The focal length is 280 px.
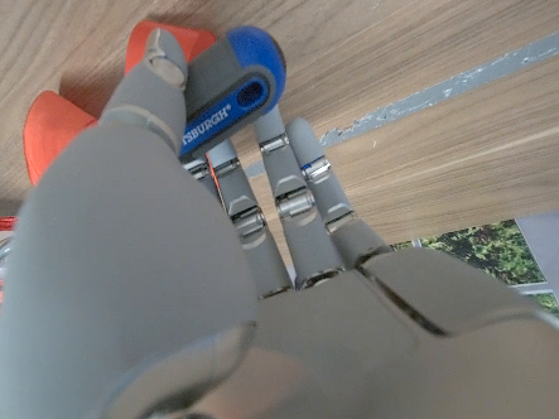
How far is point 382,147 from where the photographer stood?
28.9 cm

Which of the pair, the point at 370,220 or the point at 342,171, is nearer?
the point at 342,171

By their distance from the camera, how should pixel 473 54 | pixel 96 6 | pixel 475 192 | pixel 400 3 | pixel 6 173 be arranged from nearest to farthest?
pixel 96 6
pixel 400 3
pixel 473 54
pixel 6 173
pixel 475 192

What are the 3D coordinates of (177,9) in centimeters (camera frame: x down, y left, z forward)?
(-11.3, 6.3, 16.8)

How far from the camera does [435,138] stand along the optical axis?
0.285 meters

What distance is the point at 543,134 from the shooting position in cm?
29.5

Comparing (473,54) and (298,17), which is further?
(473,54)

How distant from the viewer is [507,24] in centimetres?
20.7

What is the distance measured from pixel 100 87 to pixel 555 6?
0.303 m

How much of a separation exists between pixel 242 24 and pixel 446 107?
0.178 metres

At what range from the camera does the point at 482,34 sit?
21.0 centimetres

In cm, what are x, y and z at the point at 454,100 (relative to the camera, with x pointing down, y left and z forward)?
(-7.9, -13.6, 25.2)

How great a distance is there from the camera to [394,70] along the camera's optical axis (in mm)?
223

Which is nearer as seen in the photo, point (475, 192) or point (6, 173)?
point (6, 173)

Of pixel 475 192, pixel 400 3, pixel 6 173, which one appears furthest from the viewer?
pixel 475 192

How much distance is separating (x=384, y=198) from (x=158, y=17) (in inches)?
11.64

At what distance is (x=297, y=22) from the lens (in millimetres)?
186

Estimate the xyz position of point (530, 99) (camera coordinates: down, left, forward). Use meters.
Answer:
(-0.079, -0.194, 0.259)

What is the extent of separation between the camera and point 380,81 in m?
0.229

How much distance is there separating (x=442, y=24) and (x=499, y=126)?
127 mm

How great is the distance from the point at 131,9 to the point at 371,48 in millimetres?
157

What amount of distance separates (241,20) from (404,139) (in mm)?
179

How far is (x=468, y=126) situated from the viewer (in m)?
0.279
